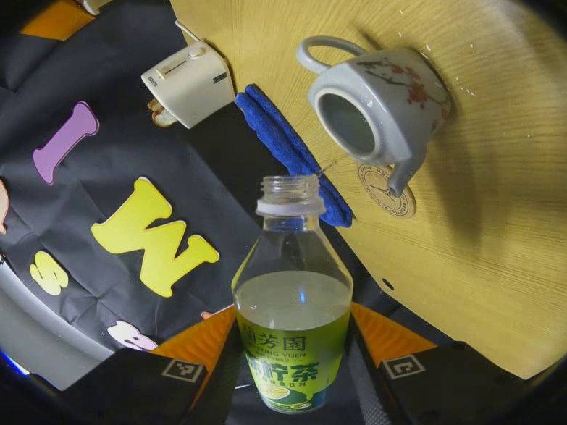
**i need the depth for the spot at pixel 337,287
No need to be exact. Spell it out.**
Ten centimetres.

**What is the true 3D distance from the spot at pixel 337,287 to the spot at pixel 460,90? No need to be exact. Spell it out.**
Fourteen centimetres.

**Camera distance of the spot at pixel 446,229? No need to be exact. Spell it out.**
Twenty-one centimetres.

**At what distance from the camera does the spot at pixel 104,208 appear? No need to be exact. Spell it out.**
Fifty-four centimetres.

**I need to know which of the spot at pixel 176,346 and the spot at pixel 249,166 is farther from the camera.**
The spot at pixel 249,166.

